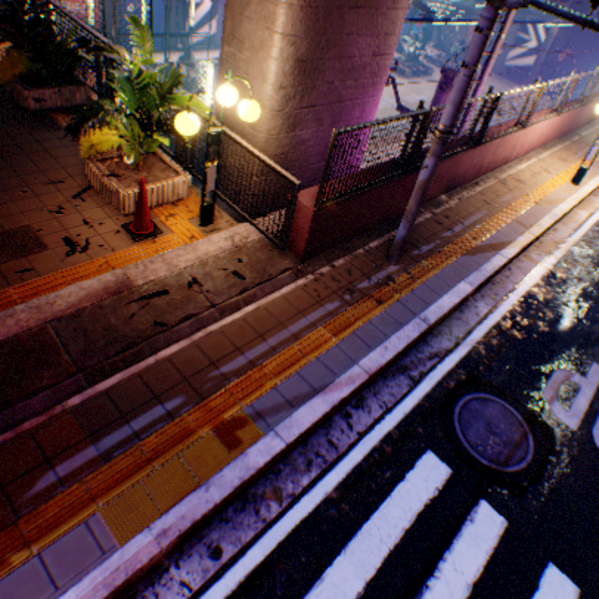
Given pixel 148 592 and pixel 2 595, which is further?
pixel 148 592

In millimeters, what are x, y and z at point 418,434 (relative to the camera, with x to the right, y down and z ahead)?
(1438, 1561, 5748)

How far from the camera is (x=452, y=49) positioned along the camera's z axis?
126 ft

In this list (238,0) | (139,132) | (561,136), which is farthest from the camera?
(561,136)

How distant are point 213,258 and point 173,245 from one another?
0.59 meters

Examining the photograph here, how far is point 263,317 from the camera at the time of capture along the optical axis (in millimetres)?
6322

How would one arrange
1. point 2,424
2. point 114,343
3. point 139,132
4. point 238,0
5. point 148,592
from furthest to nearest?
point 139,132 → point 238,0 → point 114,343 → point 2,424 → point 148,592

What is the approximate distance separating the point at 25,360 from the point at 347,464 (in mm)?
3435

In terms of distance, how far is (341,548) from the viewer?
4.79 metres

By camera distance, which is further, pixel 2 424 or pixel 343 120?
pixel 343 120

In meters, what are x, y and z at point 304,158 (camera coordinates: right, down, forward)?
(0.11, -2.56, 8.28)

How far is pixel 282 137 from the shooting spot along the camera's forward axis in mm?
7554

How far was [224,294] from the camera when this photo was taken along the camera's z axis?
638 centimetres

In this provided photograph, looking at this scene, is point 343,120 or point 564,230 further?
point 564,230

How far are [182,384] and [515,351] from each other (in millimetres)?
4758

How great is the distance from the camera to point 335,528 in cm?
490

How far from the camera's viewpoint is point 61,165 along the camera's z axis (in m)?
7.54

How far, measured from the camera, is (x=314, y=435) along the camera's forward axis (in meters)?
5.51

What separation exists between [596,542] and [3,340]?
258 inches

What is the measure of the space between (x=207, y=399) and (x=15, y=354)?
1911 mm

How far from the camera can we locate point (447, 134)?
19.3ft

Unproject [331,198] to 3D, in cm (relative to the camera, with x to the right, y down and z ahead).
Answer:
(46, -144, 649)

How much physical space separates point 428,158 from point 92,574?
562 cm
